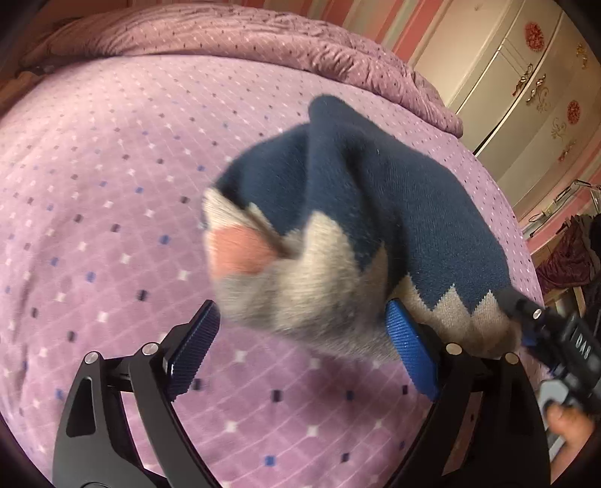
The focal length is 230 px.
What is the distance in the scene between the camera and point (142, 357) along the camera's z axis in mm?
58

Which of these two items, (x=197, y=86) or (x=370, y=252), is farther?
(x=197, y=86)

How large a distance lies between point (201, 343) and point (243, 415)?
0.209 feet

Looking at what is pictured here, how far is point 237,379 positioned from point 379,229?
4.70 inches

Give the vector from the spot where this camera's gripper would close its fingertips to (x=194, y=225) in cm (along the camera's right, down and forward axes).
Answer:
(-8.3, -4.7, 3.8)

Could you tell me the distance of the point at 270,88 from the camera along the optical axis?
38.8 cm

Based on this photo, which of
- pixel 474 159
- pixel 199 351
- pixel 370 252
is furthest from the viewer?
pixel 474 159

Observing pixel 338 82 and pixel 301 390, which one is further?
pixel 338 82

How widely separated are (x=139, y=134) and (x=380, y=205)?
277mm

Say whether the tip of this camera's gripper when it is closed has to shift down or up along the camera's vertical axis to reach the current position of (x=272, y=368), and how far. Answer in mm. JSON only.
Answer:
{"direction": "down", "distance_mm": 43}

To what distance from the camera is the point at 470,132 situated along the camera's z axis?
3.161 feet

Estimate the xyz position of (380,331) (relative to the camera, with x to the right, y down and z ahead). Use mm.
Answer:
(45, 51, 119)

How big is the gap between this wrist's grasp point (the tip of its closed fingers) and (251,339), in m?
0.040

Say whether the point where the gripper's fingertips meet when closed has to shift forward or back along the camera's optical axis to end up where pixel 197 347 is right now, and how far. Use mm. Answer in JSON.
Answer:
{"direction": "back", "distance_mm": 53}

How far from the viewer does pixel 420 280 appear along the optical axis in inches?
4.82

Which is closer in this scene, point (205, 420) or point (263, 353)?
point (205, 420)

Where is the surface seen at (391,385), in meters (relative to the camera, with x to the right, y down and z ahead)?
(0.065, 0.104, 0.134)

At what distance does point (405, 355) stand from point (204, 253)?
142 millimetres

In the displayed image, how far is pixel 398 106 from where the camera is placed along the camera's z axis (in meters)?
0.633

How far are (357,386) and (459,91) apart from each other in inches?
52.55

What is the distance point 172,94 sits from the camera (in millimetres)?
285

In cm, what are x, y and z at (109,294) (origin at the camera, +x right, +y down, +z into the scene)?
(-12.8, 3.6, 11.3)

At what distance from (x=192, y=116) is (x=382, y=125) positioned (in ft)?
1.239

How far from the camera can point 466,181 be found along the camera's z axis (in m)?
0.433

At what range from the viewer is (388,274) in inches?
4.82

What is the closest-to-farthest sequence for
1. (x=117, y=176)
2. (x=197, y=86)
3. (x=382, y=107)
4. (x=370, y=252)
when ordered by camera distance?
1. (x=370, y=252)
2. (x=117, y=176)
3. (x=197, y=86)
4. (x=382, y=107)

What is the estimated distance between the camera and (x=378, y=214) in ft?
0.419
